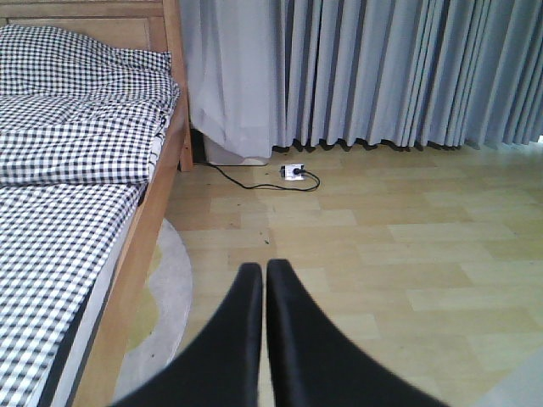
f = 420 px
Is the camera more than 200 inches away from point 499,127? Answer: no
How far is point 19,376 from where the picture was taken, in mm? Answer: 596 millimeters
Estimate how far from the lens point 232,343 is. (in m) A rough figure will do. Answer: 0.08 meters
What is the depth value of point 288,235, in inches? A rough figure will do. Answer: 67 inches
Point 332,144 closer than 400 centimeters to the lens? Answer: yes
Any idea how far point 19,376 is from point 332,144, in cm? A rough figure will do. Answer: 197 centimeters
